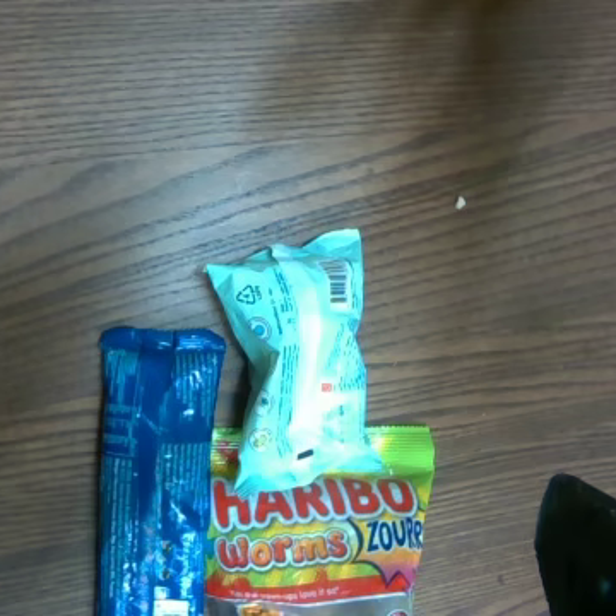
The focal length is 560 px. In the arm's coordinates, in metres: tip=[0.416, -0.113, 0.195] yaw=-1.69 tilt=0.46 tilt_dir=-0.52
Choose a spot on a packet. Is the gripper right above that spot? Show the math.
Packet: at (163, 365)
Going straight down, the gripper lands at: (164, 366)
Gap right in the image ~ -0.001 m
Gap up in the image ~ 0.001 m
Image right, in the arm's axes = (cos(yaw), sin(yaw)) = (cos(-1.69), sin(-1.69)) = (-0.119, -0.993)
Image up, in the arm's axes = (-sin(yaw), cos(yaw)) = (0.993, -0.119)
Move = gap right * image right + gap up * image up = -0.001 * (-0.119, -0.993) + 0.001 * (0.993, -0.119) = (0.001, 0.001) m
New position = tip + move = (0.416, -0.113) + (0.001, 0.001) = (0.417, -0.112) m
Length of the move = sqrt(0.001**2 + 0.001**2) = 0.001 m
Lined up (within 0.02 m)? 0.001 < 0.02, so yes
